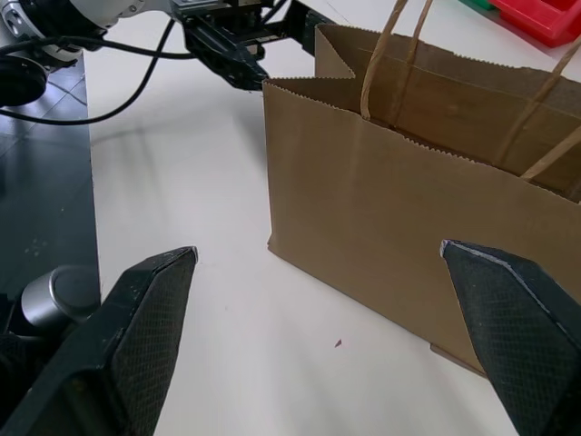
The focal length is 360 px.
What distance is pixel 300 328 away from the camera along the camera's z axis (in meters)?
0.26

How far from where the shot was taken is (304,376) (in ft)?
0.77

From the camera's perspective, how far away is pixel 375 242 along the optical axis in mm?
201

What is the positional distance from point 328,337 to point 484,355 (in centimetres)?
17.8

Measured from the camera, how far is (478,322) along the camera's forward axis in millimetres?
84

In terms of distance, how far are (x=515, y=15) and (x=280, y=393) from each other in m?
0.58

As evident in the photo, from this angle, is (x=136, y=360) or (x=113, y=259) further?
(x=113, y=259)

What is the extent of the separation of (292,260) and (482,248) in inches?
7.45

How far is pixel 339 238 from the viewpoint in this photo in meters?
0.22

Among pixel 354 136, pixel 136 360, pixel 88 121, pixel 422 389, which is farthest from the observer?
pixel 88 121

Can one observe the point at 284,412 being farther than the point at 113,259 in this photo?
No

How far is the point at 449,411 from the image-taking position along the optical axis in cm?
21.5

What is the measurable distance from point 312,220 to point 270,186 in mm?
33

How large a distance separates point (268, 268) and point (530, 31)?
515mm

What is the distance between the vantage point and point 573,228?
0.432 ft

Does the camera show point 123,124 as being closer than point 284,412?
No

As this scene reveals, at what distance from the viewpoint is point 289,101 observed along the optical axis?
0.561 ft

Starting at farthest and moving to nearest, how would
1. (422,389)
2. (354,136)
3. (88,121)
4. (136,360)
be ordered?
(88,121) > (422,389) > (354,136) > (136,360)

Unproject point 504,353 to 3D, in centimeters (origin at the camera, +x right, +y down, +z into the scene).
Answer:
(4.6, 2.9, 7.5)

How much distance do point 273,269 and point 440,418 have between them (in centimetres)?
14.8

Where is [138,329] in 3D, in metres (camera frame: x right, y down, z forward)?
(-0.027, 0.020, 0.065)

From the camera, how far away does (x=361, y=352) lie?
0.794ft

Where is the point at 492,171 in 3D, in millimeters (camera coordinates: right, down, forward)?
(79, -18, 136)
